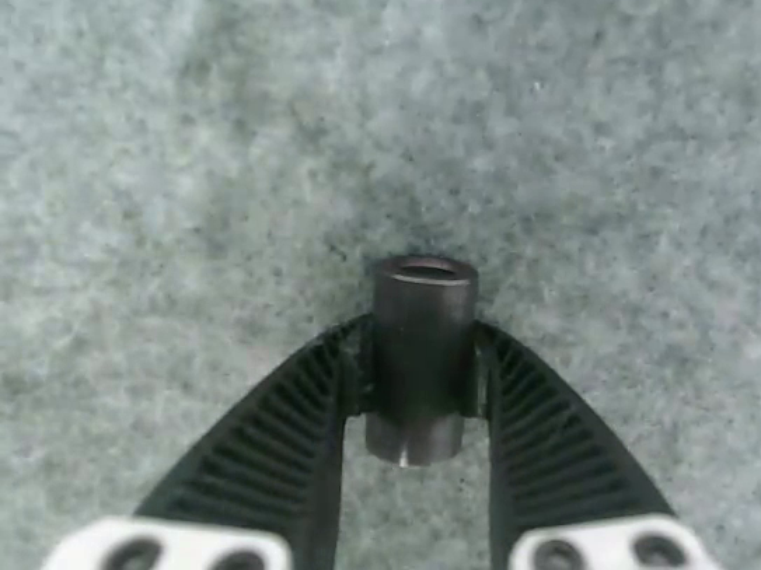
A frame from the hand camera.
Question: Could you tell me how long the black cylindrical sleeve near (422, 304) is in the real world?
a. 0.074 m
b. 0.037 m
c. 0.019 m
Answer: b

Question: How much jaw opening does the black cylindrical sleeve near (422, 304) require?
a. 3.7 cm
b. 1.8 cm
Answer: b

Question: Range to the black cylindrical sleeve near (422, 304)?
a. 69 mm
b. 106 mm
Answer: b

